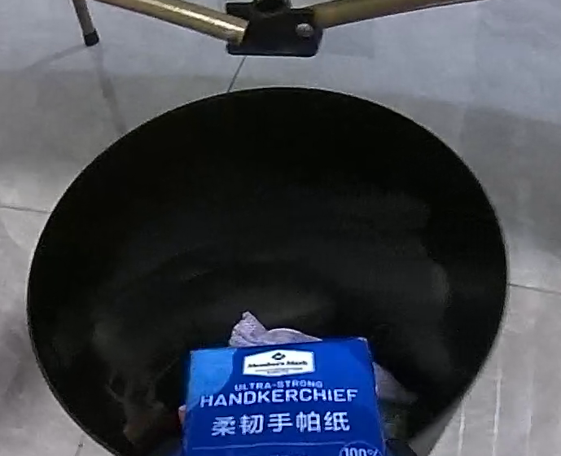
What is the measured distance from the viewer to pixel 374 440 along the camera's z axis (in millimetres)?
126

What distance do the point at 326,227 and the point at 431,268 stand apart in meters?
0.079

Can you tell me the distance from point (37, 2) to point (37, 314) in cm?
93.5

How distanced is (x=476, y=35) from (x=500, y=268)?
67.4 cm

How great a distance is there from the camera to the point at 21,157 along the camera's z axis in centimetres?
73.4

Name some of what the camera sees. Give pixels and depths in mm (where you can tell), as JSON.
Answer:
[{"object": "purple rag", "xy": [251, 330]}, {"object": "blue handkerchief pack", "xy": [283, 440], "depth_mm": 127}, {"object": "black round bin", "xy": [267, 228], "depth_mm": 395}]

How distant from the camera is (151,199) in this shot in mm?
347

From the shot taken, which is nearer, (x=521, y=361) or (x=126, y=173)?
(x=126, y=173)

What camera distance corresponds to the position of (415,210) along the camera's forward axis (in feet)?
1.106

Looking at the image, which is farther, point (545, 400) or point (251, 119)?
point (545, 400)

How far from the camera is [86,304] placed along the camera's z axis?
314mm

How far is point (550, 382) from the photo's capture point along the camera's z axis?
50.0cm

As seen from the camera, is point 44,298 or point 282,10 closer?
point 44,298

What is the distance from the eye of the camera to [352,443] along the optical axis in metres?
0.125

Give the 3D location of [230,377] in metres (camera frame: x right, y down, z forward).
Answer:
(-0.012, 0.036, 0.145)

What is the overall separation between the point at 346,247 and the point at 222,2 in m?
0.661

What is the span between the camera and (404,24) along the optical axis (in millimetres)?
850

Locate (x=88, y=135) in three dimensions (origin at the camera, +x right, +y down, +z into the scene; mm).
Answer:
(-244, -122, 744)
